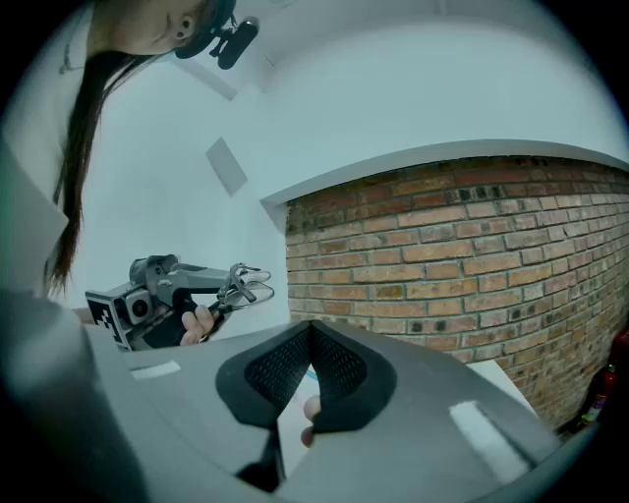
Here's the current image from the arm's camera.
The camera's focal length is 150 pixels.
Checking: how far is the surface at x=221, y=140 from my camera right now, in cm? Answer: 46.1 centimeters.
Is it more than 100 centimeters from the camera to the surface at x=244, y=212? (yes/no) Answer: No.
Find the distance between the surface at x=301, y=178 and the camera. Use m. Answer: 0.493 meters.
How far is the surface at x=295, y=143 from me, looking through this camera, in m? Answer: 0.523 meters.
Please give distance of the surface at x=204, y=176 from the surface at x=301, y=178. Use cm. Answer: 40.4 centimeters.
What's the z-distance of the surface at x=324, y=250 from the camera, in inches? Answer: 23.2 inches.
